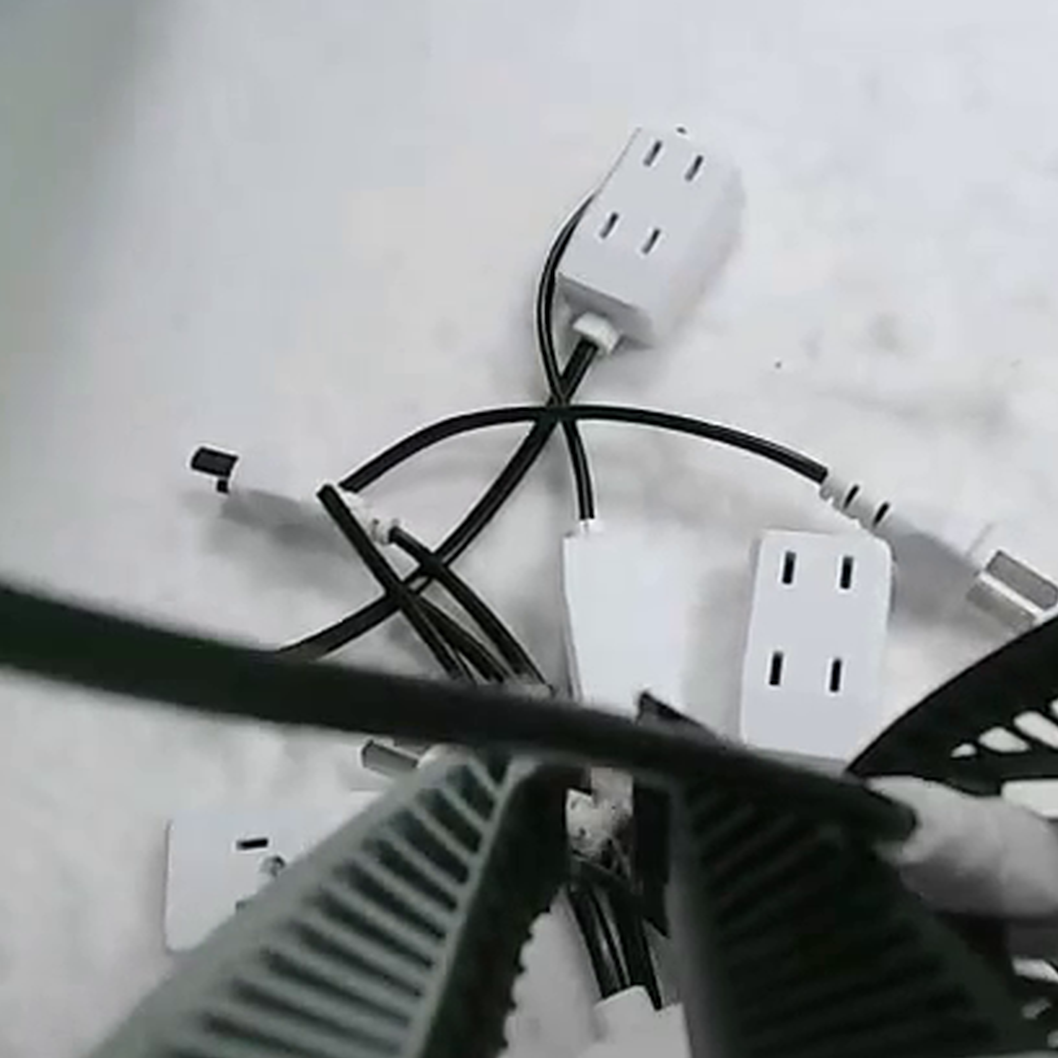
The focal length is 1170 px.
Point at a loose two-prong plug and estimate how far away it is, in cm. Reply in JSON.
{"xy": [986, 574], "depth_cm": 25.5}
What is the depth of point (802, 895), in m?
0.099
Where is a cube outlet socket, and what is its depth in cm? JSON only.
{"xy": [644, 234], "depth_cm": 28.3}
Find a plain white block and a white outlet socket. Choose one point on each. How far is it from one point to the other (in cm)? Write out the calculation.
Plain white block: at (628, 610), depth ≈ 25.7 cm
White outlet socket: at (815, 644), depth ≈ 24.9 cm
Offset in the image plane ≈ 4.0 cm
Depth offset = 25.7 - 24.9 = 0.8 cm
Distance = √(offset in the image plane² + depth offset²) = √(4.0² + 0.8²) = 4.1 cm
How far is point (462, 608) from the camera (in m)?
0.276
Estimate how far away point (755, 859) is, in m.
0.104
